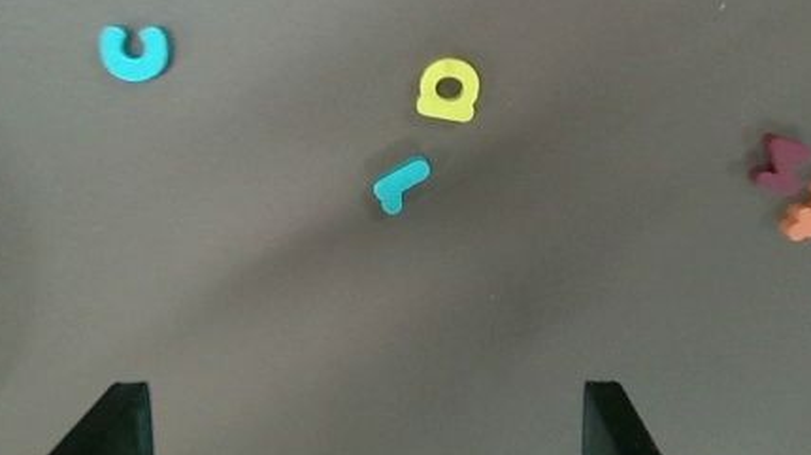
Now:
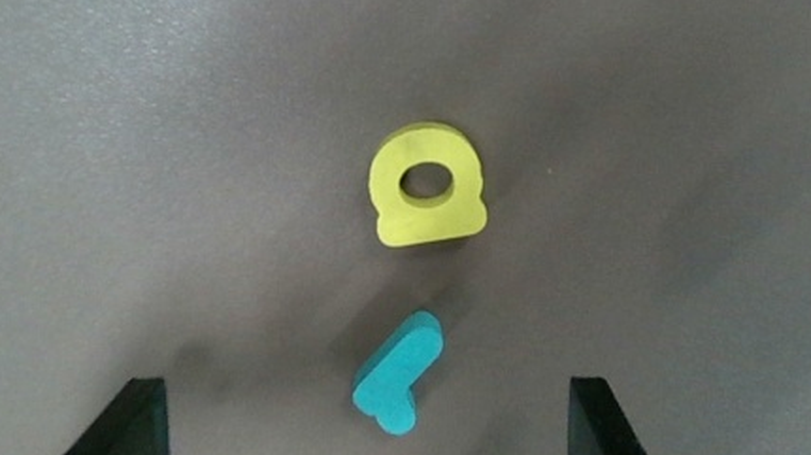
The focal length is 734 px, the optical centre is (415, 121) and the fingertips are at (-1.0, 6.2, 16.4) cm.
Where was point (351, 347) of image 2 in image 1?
[378, 163]
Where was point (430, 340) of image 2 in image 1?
[423, 169]
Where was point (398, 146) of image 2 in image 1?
[442, 65]
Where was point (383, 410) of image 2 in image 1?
[386, 199]
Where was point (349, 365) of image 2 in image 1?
[375, 172]
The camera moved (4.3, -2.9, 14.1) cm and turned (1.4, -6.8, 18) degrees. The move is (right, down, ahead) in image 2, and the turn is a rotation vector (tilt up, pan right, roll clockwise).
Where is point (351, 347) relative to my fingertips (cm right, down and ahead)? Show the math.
In image 1: (378, 163)
Lens distortion: small
Without the rotation = (378, 163) rotated by (-1.4, 6.8, -18) degrees = (481, 177)
Parallax in y = 177 - 347 = -170 px
Pixels from centre = 177 - 121 = 56 px
Depth = (focal length * move down - pixels from centre * move ahead) / parallax = (734 * (-2.9) - 56 * 14.1) / (-170) = (-2128.6 - 789.6) / (-170) = -2918.2 / (-170) = 17.2 cm
Right of the camera = (x - centre x) * depth / focal length = (351 - 415) * 17.2 / 734 = -1.5 cm
Down from the camera = (y - centre y) * depth / focal length = (347 - 121) * 17.2 / 734 = 5.3 cm
From the fingertips = (right, down, depth) - fingertips = (-1.5, 5.3, 17.2) - (-1.0, 6.2, 16.4) = (-0.5, -0.9, 0.8) cm
If I closed now, would that point be between the fingertips? maybe
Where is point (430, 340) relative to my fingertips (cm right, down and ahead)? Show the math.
In image 1: (423, 169)
Lens distortion: small
Without the rotation = (423, 169) rotated by (-1.4, 6.8, -18) degrees = (527, 169)
Parallax in y = 169 - 340 = -171 px
Pixels from centre = 169 - 121 = 48 px
Depth = (focal length * move down - pixels from centre * move ahead) / parallax = (734 * (-2.9) - 48 * 14.1) / (-171) = (-2128.6 - 676.8) / (-171) = -2805.4 / (-171) = 16.4 cm
Right of the camera = (x - centre x) * depth / focal length = (430 - 415) * 16.4 / 734 = 0.3 cm
Down from the camera = (y - centre y) * depth / focal length = (340 - 121) * 16.4 / 734 = 4.9 cm
From the fingertips = (right, down, depth) - fingertips = (0.3, 4.9, 16.4) - (-1.0, 6.2, 16.4) = (1.3, -1.3, 0.0) cm
If I closed now, would that point be between the fingertips? maybe
